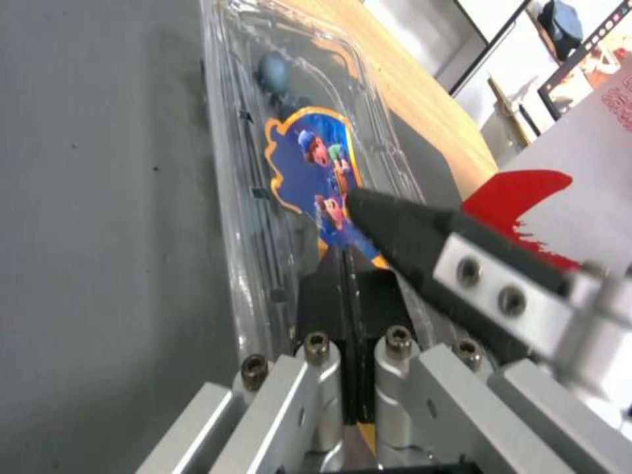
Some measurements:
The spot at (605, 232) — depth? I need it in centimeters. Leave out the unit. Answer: 23.5
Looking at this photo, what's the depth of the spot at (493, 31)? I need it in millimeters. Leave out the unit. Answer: 2429
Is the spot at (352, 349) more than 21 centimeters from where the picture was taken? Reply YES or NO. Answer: NO
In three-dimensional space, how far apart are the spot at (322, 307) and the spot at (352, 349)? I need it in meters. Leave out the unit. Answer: 0.016
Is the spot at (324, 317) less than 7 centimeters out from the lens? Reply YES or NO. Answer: NO
